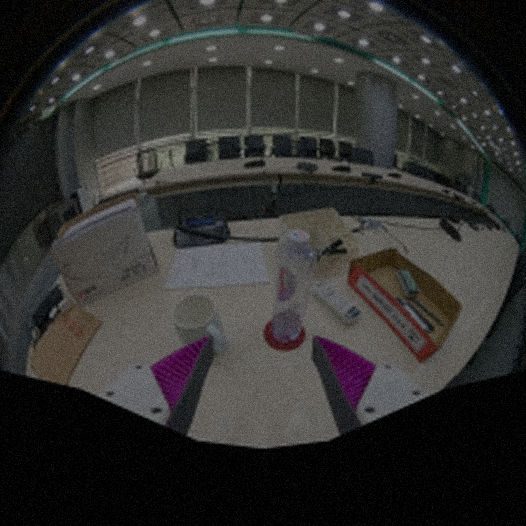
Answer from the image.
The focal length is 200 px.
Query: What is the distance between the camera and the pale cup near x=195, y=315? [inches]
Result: 16
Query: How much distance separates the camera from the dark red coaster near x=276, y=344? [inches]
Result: 16
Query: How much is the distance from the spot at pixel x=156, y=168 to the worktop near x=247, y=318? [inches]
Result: 185
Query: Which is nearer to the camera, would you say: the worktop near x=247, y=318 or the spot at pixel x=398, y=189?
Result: worktop near x=247, y=318
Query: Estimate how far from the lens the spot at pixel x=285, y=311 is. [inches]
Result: 13
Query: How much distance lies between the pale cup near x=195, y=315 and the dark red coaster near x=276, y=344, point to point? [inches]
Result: 7
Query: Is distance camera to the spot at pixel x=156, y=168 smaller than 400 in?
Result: Yes
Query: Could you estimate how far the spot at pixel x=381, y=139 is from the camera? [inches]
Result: 130
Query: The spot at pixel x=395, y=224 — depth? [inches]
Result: 36
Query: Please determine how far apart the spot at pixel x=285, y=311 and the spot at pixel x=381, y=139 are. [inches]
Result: 187
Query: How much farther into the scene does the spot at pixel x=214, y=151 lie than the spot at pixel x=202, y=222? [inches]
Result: 135
